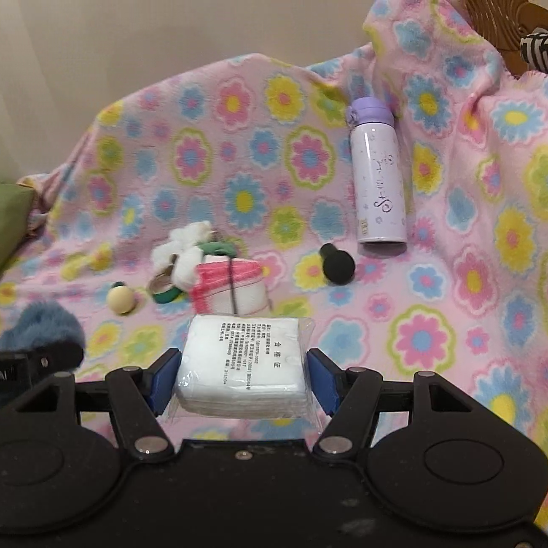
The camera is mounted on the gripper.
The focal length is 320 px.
### How much is the width of the white tissue pack?
roughly 5.1 cm

### For this image, determine the depth of the lilac bottle.
I'd estimate 32.7 cm.

